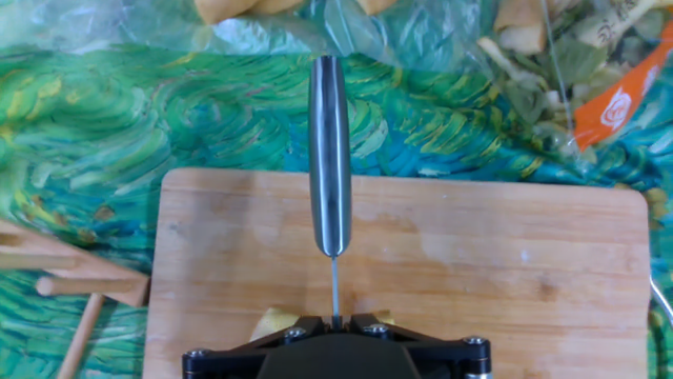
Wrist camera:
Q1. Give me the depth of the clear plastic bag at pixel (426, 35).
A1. 34.7 cm

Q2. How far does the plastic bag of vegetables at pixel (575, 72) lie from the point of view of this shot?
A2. 29.8 cm

